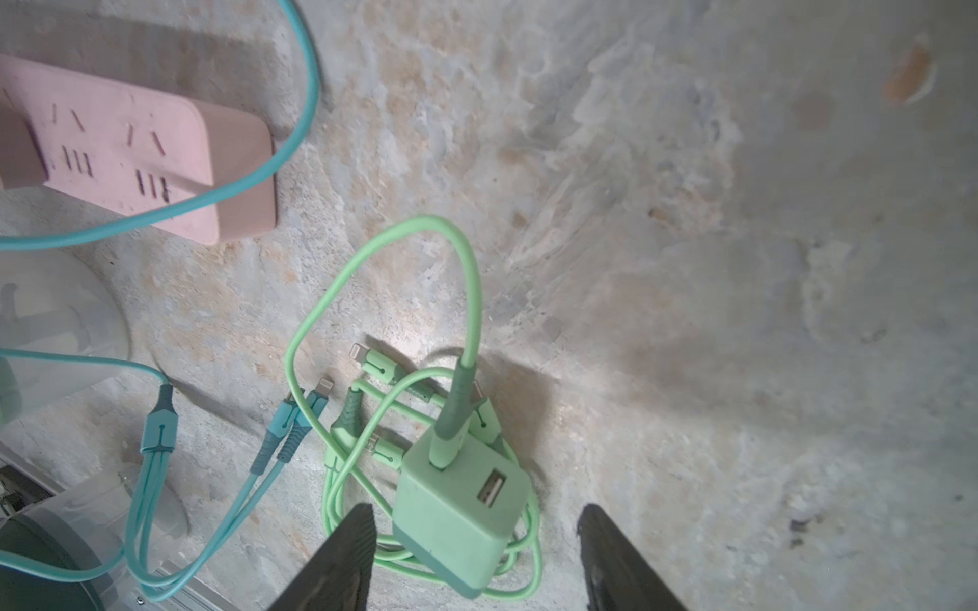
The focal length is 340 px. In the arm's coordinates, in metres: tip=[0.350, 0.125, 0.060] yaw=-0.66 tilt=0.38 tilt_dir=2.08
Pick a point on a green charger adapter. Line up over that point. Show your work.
Green charger adapter: at (460, 505)
Spot straight below the gripper: (499, 465)
Error right in the picture ≈ -0.008 m
Error up in the picture ≈ -0.005 m
Picture right, in the arm's axes = (cos(yaw), sin(yaw)) = (cos(-0.66), sin(-0.66)) = (0.790, -0.613)
Picture up, in the arm's axes = (-sin(yaw), cos(yaw)) = (0.613, 0.790)
Move = error right * picture right + error up * picture up = -0.008 * (0.790, -0.613) + (-0.005) * (0.613, 0.790) = (-0.009, 0.001) m
Goal = tip + move = (0.350, 0.125) + (-0.009, 0.001) = (0.341, 0.126) m
Distance to move = sqrt((-0.009)^2 + 0.001^2) = 0.009 m
Lined up before moving (within 0.02 m)? 0.009 < 0.02, so yes
